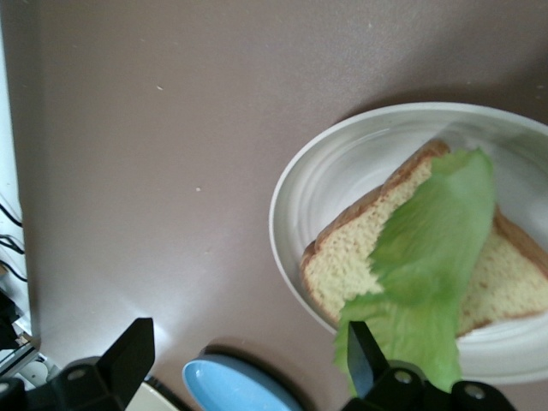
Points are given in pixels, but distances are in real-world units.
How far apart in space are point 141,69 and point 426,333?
0.849 ft

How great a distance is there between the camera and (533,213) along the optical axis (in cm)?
17.1

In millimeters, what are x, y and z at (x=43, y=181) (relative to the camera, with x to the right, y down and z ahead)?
(-304, -33, 429)

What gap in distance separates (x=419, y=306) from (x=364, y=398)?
0.077 meters

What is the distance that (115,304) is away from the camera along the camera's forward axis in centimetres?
52.6

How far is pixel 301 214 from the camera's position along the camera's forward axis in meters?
0.233

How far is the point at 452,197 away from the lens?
15.2 centimetres

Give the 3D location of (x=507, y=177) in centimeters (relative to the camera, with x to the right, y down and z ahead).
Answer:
(11.9, -1.5, 16.9)

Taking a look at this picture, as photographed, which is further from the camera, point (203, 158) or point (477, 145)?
point (203, 158)

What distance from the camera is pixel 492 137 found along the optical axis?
160 mm

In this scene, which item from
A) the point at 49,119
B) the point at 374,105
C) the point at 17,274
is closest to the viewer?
the point at 374,105

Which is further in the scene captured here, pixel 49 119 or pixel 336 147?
pixel 49 119

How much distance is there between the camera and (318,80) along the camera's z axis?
0.636 feet

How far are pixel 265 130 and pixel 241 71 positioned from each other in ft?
0.135

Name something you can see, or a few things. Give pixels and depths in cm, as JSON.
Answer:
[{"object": "beige plate", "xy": [318, 188], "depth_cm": 21.8}, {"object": "green lettuce leaf", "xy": [437, 230], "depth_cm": 15.2}]

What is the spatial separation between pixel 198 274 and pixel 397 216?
0.258m

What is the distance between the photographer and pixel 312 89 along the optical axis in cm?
19.9

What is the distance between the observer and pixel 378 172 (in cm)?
19.8
